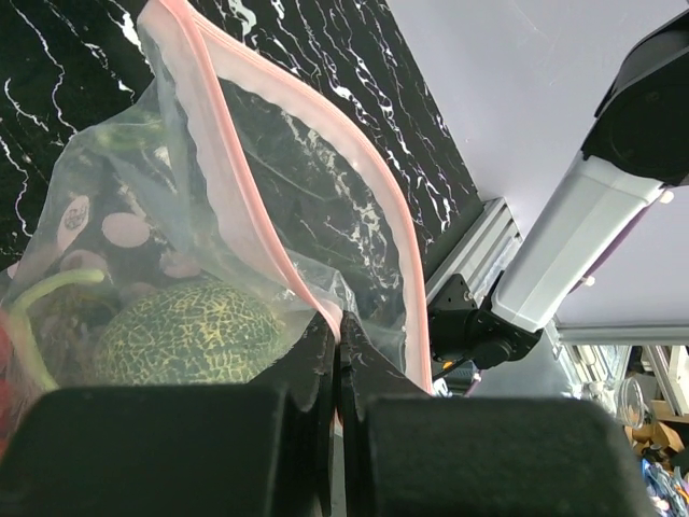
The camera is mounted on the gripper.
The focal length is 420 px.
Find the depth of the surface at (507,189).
Somewhere near 717 millimeters.
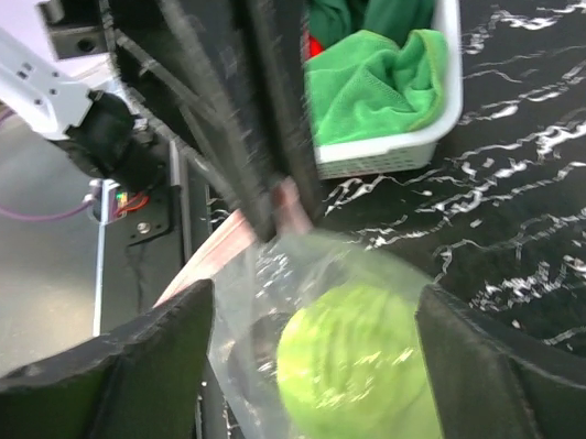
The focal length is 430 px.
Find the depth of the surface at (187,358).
Somewhere near 121 millimeters.
